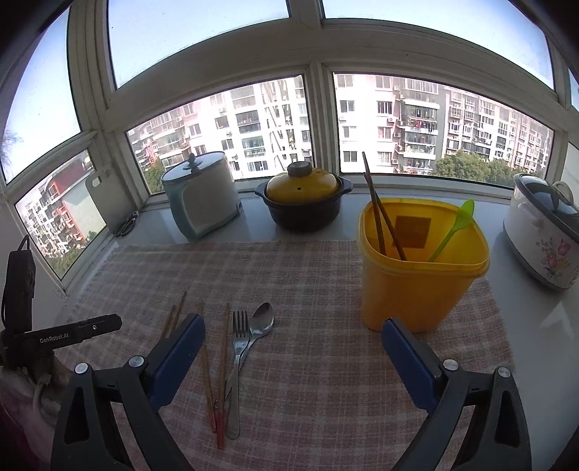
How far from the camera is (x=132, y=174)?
62.6 cm

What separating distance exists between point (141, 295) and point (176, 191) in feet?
0.73

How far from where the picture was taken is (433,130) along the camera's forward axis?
439mm

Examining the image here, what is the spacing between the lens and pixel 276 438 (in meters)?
0.18

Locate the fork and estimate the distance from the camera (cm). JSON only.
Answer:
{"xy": [239, 344], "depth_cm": 28.2}

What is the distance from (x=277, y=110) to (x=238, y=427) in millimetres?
637

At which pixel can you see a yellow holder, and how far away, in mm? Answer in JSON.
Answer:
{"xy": [420, 268], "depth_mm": 163}

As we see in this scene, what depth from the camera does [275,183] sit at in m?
0.43

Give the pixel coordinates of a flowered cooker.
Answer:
(543, 232)

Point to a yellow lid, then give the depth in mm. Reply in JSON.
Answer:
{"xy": [304, 199], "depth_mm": 392}

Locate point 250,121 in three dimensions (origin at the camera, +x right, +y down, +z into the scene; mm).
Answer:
(-108, -347, 516)

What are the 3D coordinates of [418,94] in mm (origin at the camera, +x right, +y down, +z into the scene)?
(316, -393, 383)

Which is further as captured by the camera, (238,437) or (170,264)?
(170,264)

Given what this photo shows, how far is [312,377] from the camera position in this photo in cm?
23.7

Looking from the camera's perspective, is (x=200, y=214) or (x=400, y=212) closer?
(x=400, y=212)

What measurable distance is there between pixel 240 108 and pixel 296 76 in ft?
0.56

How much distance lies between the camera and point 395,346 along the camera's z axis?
0.295 ft

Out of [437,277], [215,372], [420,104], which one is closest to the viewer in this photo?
[437,277]

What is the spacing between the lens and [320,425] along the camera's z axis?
0.625 ft

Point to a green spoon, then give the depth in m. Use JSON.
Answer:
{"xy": [452, 228], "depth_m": 0.214}

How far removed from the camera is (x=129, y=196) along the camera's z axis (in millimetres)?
656

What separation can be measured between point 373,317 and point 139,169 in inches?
34.02

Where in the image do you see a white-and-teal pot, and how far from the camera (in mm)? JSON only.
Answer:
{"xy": [201, 196], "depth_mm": 434}
